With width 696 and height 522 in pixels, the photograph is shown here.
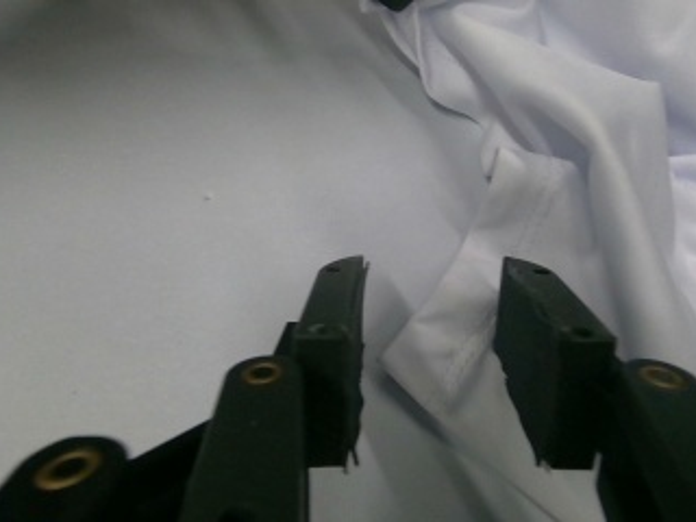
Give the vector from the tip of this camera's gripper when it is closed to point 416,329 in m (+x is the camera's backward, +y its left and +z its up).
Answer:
(0.019, 0.004, -0.007)

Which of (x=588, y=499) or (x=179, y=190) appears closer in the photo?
(x=588, y=499)

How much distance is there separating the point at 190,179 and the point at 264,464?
0.103 meters

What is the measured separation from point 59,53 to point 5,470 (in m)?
0.128

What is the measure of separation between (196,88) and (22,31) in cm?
6.8

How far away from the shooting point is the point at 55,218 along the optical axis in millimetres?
133

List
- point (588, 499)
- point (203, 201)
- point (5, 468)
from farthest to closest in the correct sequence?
1. point (203, 201)
2. point (5, 468)
3. point (588, 499)

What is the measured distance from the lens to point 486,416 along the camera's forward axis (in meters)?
0.084

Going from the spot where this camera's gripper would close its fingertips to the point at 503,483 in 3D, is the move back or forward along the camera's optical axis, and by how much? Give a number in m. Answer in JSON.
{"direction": "back", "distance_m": 0.021}

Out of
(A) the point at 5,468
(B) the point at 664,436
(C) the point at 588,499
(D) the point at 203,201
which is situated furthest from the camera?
(D) the point at 203,201

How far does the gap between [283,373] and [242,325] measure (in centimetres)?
5.4

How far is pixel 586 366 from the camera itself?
0.211 feet

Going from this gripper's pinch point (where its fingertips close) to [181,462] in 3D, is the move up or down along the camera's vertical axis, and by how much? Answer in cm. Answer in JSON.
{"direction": "down", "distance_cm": 1.9}

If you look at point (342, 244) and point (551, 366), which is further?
point (342, 244)

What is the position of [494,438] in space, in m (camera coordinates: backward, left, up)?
(-0.085, -0.027, -0.033)

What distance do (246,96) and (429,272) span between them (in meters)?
0.081

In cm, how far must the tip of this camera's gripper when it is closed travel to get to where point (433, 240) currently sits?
1.7

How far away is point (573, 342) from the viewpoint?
64mm

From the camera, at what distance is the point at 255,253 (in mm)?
124

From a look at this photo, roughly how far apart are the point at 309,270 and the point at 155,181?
0.053 meters

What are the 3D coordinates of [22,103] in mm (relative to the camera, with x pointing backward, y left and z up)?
(-153, 100, 49)

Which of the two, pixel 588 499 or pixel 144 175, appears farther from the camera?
pixel 144 175

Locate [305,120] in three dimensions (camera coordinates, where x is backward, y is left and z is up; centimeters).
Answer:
(-14.3, 1.2, 4.2)

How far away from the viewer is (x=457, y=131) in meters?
0.135

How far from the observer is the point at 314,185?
13.2cm

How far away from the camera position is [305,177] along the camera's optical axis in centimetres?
13.4

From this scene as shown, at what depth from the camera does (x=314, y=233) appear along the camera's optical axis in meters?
0.126
